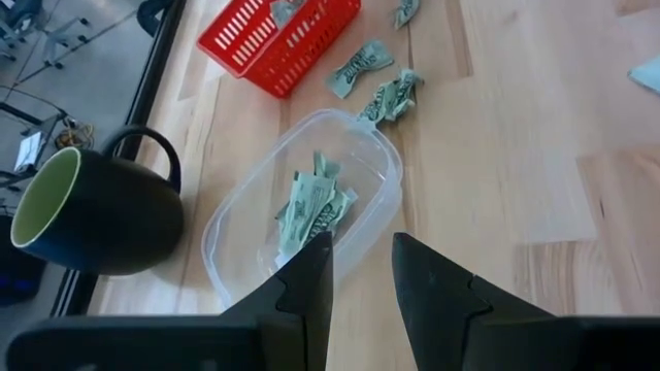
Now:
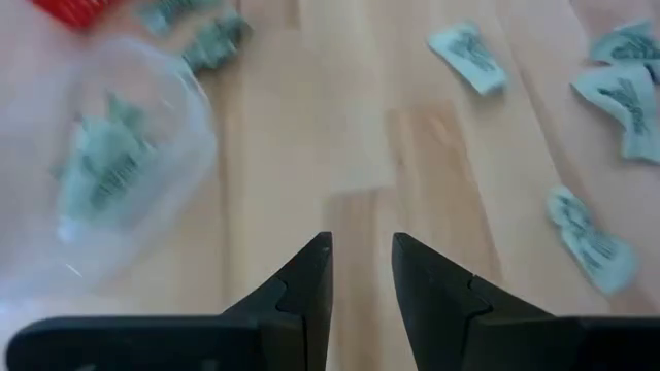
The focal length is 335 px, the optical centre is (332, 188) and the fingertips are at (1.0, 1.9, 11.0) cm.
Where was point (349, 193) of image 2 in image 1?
[539, 243]
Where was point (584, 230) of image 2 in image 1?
out of view
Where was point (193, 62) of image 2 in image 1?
[375, 118]
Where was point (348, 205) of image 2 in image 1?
[539, 256]
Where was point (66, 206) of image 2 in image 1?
[282, 241]
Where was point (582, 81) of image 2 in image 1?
out of view
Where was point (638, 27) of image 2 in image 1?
out of view
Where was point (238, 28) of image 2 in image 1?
[413, 83]
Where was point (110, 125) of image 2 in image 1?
[316, 178]
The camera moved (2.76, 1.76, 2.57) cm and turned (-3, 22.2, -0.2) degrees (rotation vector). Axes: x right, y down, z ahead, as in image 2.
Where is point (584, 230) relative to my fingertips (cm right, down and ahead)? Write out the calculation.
Same point in image 1: out of view, so can't triangulate
Estimated depth ≈ 16.5 cm
Right of the camera ≈ 12.6 cm
Down from the camera ≈ 2.1 cm
From the fingertips = (right, down, depth) - fingertips = (12.6, 2.1, 16.5) - (1.0, 1.9, 11.0) = (11.6, 0.2, 5.5) cm
Between the fingers? no
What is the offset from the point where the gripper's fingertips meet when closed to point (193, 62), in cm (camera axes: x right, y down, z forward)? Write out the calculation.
Same point in image 1: (375, 118)
Lens distortion: small
Corrected for the turn = (375, 118) rotated by (3, -22.2, 0.2) degrees = (243, 97)
Parallax in x = 243 - 193 = 50 px
Pixels from centre = 243 - 332 = -89 px
Depth = (focal length × move right - pixels from centre × move ahead) / parallax = (335 × 2.76 - (-89) × 2.57) / 50 = (924.6 - (-228.73)) / 50 = 1153.33 / 50 = 23.1 cm
Right of the camera ≈ -9.7 cm
Down from the camera ≈ -8.8 cm
From the fingertips = (right, down, depth) - fingertips = (-9.7, -8.8, 23.1) - (1.0, 1.9, 11.0) = (-10.7, -10.7, 12.1) cm
Between the fingers? no
